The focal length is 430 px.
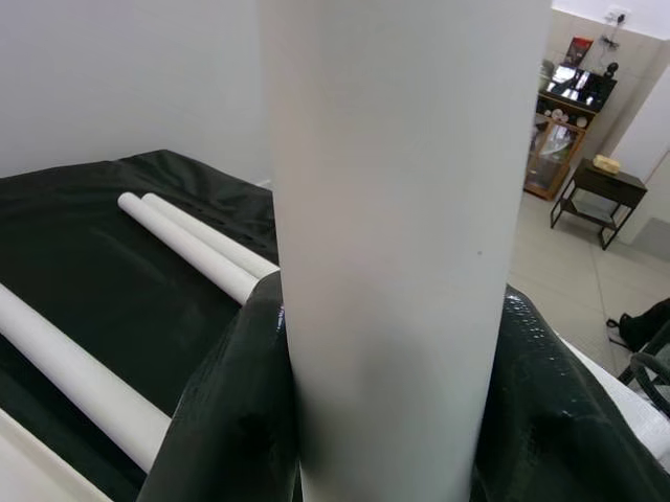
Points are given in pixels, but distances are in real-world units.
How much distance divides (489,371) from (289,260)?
3.3 centimetres

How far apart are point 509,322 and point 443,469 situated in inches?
0.95

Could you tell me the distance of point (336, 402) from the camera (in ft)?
0.20

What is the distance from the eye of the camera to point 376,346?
56mm

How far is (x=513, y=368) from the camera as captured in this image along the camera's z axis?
6.0 cm

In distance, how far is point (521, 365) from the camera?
6.0cm

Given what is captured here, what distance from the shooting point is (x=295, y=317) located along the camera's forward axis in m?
0.06

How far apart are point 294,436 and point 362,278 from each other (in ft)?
0.10

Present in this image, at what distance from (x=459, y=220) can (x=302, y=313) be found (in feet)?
0.08

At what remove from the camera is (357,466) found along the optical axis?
0.06m

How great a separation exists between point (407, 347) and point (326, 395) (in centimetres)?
1.4

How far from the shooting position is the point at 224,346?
0.206 feet

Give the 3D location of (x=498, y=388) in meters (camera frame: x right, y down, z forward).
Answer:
(0.022, 0.020, 0.061)

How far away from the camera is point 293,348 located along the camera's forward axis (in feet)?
0.20

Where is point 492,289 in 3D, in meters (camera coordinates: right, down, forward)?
(0.020, 0.006, 0.058)

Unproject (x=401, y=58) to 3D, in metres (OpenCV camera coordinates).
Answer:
(0.007, -0.024, 0.053)

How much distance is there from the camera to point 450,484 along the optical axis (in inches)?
2.55

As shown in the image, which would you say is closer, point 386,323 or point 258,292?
point 386,323

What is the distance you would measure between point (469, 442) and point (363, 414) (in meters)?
0.02
